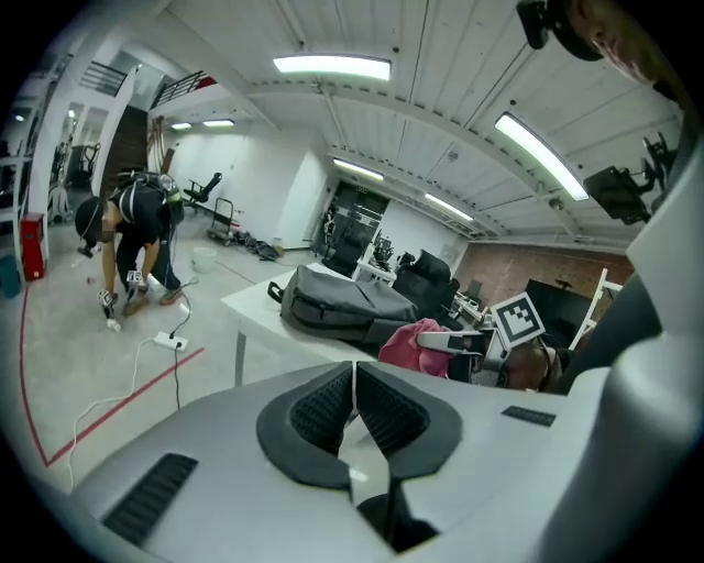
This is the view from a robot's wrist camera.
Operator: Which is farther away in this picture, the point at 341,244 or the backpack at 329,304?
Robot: The point at 341,244
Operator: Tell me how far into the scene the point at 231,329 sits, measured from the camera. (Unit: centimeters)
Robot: About 119.4 cm
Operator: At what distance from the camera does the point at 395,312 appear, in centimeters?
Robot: About 47.9 cm
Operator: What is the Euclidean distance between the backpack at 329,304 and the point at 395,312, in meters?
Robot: About 0.200 m
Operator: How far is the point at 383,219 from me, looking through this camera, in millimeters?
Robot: About 5028 mm
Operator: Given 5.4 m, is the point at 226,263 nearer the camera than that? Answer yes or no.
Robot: Yes
